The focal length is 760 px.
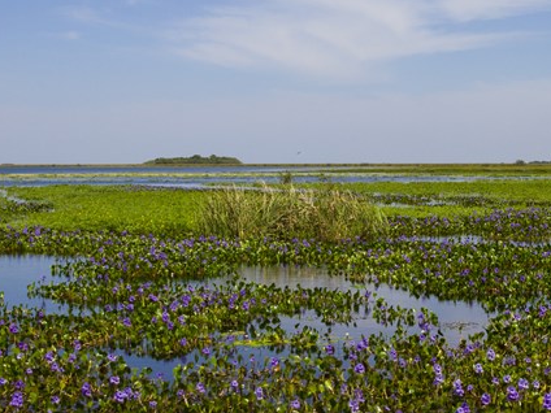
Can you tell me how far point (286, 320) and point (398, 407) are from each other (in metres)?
4.72

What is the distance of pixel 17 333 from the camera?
33.1 ft

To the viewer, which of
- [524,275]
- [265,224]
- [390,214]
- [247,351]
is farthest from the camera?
[390,214]

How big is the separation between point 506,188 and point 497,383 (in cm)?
4293

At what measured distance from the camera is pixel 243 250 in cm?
1808

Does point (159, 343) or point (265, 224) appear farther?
point (265, 224)

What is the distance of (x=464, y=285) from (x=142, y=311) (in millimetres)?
5876

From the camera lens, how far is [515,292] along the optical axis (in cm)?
1300

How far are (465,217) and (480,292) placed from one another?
12873mm

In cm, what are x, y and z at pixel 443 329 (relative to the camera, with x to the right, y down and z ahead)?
(242, 177, 1077)

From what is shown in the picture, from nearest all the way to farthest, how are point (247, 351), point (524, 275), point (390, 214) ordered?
point (247, 351), point (524, 275), point (390, 214)

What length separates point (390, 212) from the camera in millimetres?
29022

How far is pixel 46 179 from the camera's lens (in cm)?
8229

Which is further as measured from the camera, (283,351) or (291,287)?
(291,287)

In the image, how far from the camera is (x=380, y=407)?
691 centimetres

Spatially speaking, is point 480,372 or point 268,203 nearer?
point 480,372

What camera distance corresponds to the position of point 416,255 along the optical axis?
55.8 ft

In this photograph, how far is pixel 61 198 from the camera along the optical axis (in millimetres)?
41938

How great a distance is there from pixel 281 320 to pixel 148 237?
10444 mm

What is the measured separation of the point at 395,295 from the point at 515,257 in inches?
169

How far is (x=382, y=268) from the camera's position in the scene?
1588 cm

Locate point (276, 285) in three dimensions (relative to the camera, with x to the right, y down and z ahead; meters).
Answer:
(0.02, 1.51, 14.65)

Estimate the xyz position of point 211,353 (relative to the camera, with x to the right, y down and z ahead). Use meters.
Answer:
(-0.79, 1.84, 9.59)
